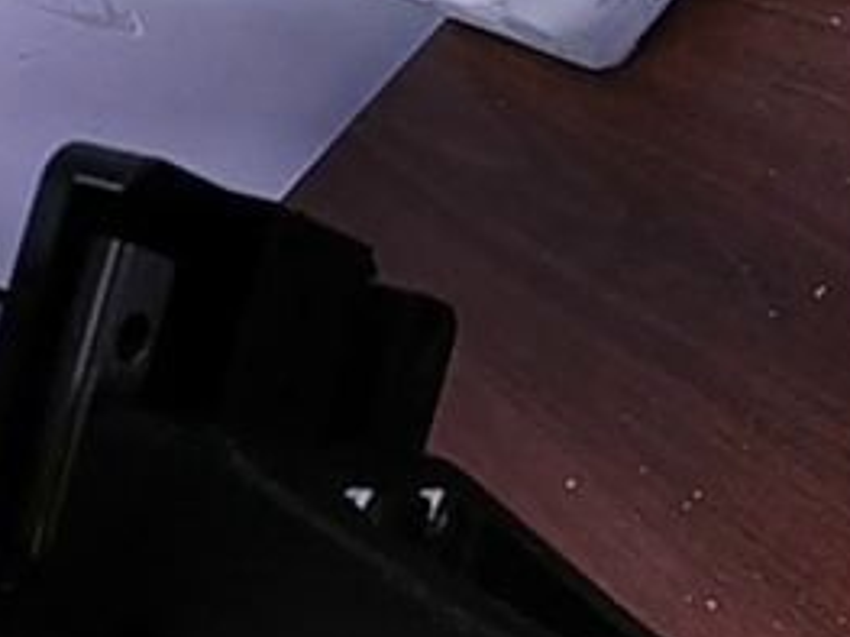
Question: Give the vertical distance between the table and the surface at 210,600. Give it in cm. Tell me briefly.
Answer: Its height is 27.9 cm.

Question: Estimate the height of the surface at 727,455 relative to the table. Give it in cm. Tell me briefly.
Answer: Its height is 0.0 cm.

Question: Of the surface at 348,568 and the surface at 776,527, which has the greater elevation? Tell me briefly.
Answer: It's the surface at 348,568.

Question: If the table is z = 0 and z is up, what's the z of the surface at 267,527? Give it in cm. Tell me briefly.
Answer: It's 28.0 cm up.

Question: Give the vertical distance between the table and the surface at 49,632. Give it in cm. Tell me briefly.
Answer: Its height is 28.5 cm.

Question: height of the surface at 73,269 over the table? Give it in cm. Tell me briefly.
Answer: It's 29.9 cm up.

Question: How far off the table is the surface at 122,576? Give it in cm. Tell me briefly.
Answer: It's 28.4 cm up.

